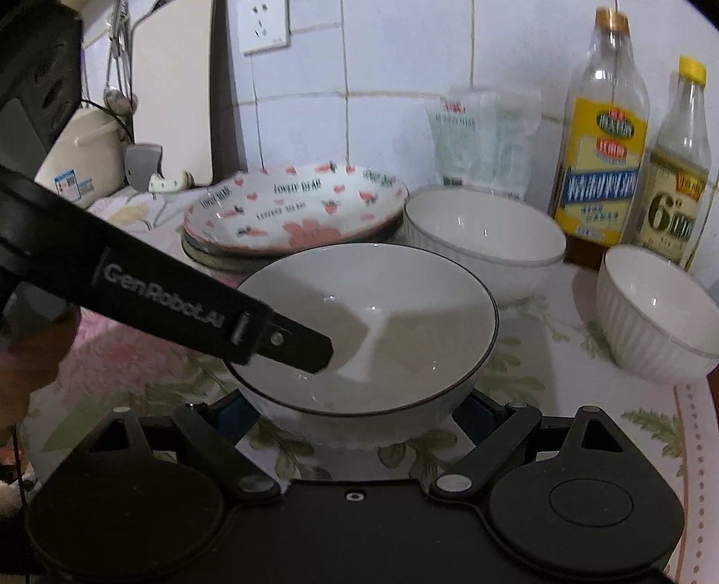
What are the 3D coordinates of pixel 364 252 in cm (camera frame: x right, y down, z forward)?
(0.5, -3.1, 17.4)

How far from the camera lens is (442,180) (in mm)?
315

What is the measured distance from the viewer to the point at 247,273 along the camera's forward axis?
217 millimetres

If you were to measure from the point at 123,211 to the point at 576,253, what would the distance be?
2.082 feet

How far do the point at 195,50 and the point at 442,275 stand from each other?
1.681 feet

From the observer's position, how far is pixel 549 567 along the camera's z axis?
0.106 ft

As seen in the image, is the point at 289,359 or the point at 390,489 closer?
the point at 390,489

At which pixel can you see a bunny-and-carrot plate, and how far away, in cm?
[296, 210], 31.7 cm

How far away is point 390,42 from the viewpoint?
28.4 centimetres

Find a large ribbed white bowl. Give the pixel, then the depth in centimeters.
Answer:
(485,237), 25.3 centimeters

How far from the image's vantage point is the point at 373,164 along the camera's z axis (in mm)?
394

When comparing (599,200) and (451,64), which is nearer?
(599,200)

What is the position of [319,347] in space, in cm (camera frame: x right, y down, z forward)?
(-1.3, 1.4, 12.9)

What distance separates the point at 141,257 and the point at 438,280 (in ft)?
0.423

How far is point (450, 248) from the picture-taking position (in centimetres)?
17.2

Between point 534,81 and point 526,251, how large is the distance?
0.194 meters

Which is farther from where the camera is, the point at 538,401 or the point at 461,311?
the point at 538,401

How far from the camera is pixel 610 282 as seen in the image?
16.1 centimetres

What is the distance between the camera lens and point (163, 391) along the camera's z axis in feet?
0.596

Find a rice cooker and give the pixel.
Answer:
(85, 152)
